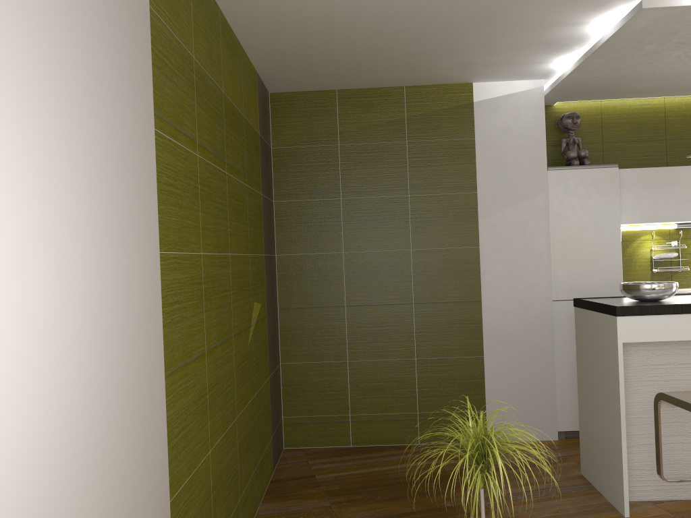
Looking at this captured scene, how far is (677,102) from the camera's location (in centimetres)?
498

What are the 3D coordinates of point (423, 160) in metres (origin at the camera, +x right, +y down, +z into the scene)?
(0.60, -0.76, 4.58)

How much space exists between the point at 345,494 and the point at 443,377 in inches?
50.6

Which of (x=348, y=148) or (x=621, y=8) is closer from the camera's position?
(x=621, y=8)

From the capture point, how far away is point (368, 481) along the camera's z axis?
3883 mm

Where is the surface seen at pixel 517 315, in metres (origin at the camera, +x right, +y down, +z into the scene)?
(1.32, 0.43, 4.56)

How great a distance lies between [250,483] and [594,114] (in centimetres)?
396

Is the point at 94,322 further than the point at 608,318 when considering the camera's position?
No

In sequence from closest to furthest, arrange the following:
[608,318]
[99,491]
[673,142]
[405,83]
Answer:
[99,491]
[608,318]
[405,83]
[673,142]

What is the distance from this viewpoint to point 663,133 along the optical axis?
499 centimetres

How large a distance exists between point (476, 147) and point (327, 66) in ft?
4.33

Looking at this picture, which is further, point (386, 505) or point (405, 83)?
point (405, 83)

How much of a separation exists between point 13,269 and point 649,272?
4.98 m

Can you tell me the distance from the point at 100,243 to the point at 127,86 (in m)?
0.52

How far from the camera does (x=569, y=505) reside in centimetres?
339

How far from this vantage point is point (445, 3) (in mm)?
3107

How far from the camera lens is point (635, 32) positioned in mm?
3399

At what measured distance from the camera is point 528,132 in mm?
4558

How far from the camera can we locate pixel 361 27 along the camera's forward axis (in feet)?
11.1

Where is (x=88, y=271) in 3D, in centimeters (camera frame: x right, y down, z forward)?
(-64, 3, 149)

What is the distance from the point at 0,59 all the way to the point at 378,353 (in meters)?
3.73

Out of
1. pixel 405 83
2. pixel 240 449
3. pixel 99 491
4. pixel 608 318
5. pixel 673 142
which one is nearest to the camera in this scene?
pixel 99 491

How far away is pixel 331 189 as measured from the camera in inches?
181
